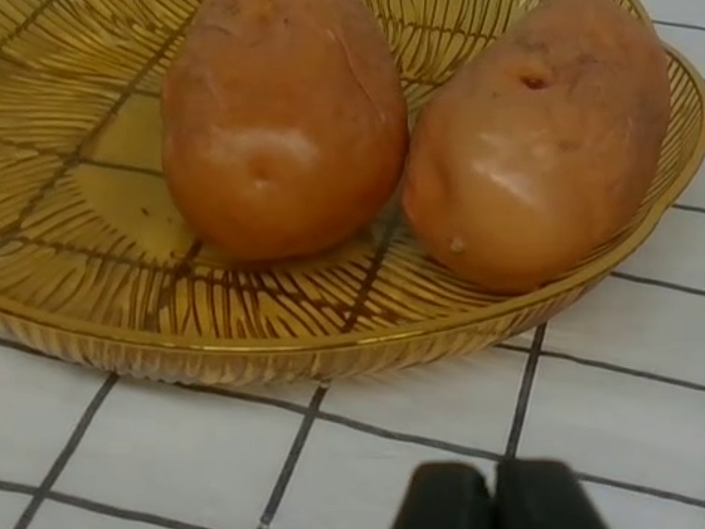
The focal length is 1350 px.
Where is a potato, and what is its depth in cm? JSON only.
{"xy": [283, 102], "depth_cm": 32.9}
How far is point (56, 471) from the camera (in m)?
0.300
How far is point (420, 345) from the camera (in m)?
0.304
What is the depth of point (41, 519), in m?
0.289
